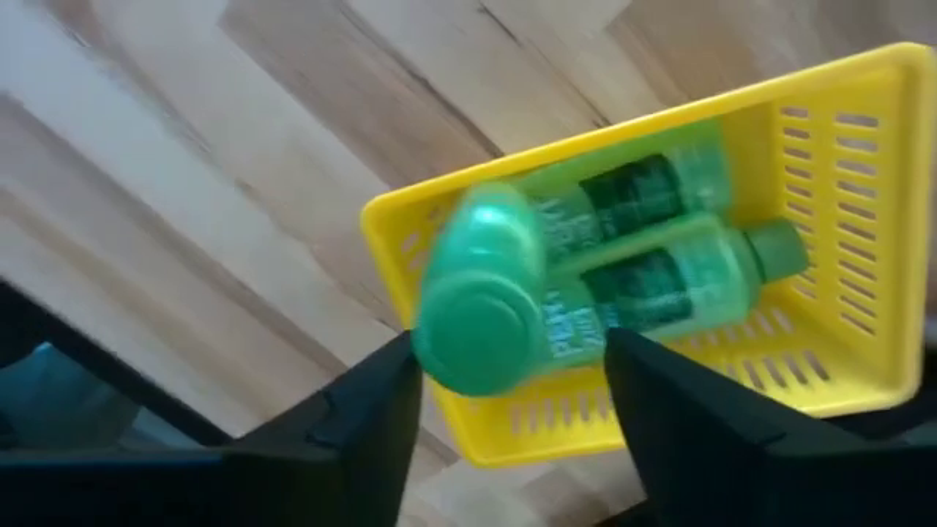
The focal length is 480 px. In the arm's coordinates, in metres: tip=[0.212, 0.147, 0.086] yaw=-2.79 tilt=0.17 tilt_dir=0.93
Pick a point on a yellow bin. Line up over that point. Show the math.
Yellow bin: at (820, 101)
Where the gripper would land: (538, 204)
Error right in the image ≈ 0.083 m
Error up in the image ≈ 0.046 m
Image right, in the arm's axes = (cos(yaw), sin(yaw)) = (cos(-2.79), sin(-2.79)) = (-0.939, -0.344)
Image up, in the arm's axes = (-sin(yaw), cos(yaw)) = (0.344, -0.939)
Move = error right × image right + error up × image up = 0.083 × (-0.939, -0.344) + 0.046 × (0.344, -0.939) = (-0.062, -0.072) m
Target = tip + move = (0.212, 0.147) + (-0.062, -0.072) = (0.150, 0.075) m
Distance to move = √((-0.062)² + (-0.072)²) = 0.095 m
Already lined up (within 0.02 m)? 0.095 ≥ 0.02, so no
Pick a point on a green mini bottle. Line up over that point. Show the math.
Green mini bottle: at (483, 315)
Where the gripper would land: (538, 204)
Error right in the image ≈ -0.007 m
Error up in the image ≈ 0.019 m (as if seen from straight overhead; perspective puts the point's pixel below the landing spot)
Image right, in the arm's axes = (cos(yaw), sin(yaw)) = (cos(-2.79), sin(-2.79)) = (-0.939, -0.344)
Image up, in the arm's axes = (-sin(yaw), cos(yaw)) = (0.344, -0.939)
Move = error right × image right + error up × image up = -0.007 × (-0.939, -0.344) + 0.019 × (0.344, -0.939) = (0.013, -0.015) m
Target = tip + move = (0.212, 0.147) + (0.013, -0.015) = (0.225, 0.132) m
Distance to move = √(0.013² + (-0.015)²) = 0.01985 m
Already lined up (within 0.02 m)? 0.01985 < 0.02, so yes
